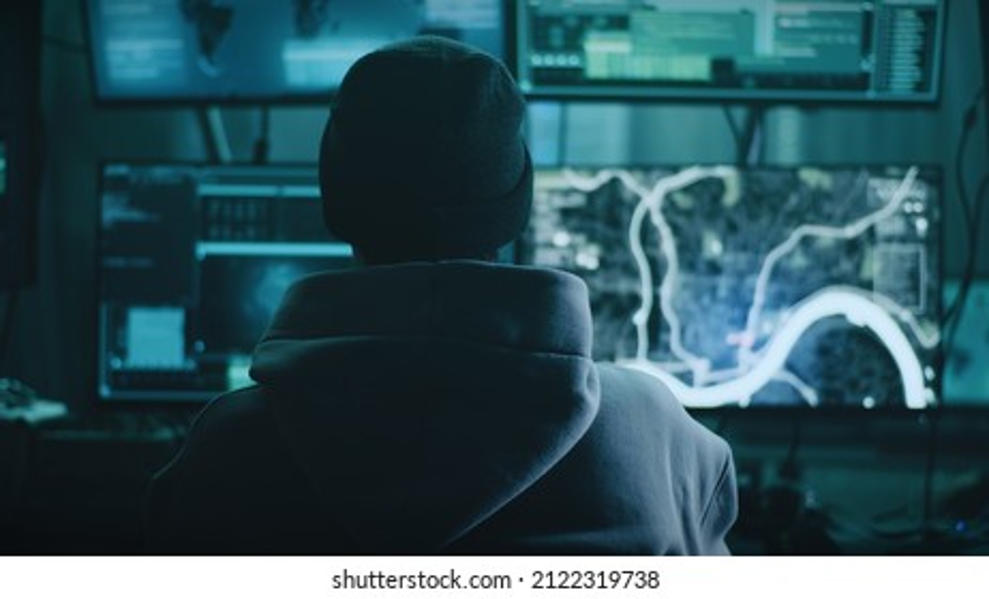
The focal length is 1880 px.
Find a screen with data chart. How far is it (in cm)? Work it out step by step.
Position in the image: (200, 270)
Edges: (99, 394), (285, 165)
Apparent span = sqrt((285 - 99)^2 + (394 - 165)^2) = 295 px
True span ≈ 40.7 cm
Depth = focal length * true span / apparent span = 1880 * 40.7 / 295 = 259.4 cm
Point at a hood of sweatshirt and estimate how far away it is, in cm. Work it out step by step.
Position in the image: (427, 390)
Edges: (281, 424), (589, 356)
Apparent span = sqrt((589 - 281)^2 + (424 - 356)^2) = 315 px
True span ≈ 29.5 cm
Depth = focal length * true span / apparent span = 1880 * 29.5 / 315 = 176.1 cm
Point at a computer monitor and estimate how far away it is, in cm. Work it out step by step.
Position in the image: (754, 277)
Edges: (523, 238), (938, 311)
Apparent span = sqrt((938 - 523)^2 + (311 - 238)^2) = 421 px
True span ≈ 56.5 cm
Depth = focal length * true span / apparent span = 1880 * 56.5 / 421 = 252.3 cm
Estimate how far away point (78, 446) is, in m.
2.643
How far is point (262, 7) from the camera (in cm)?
254.4
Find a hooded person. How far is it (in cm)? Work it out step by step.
Position in the image: (439, 366)
Edges: (350, 71), (495, 550)
Apparent span = sqrt((495 - 350)^2 + (550 - 71)^2) = 500 px
True span ≈ 47.4 cm
Depth = focal length * true span / apparent span = 1880 * 47.4 / 500 = 178.2 cm
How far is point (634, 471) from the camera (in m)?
1.795
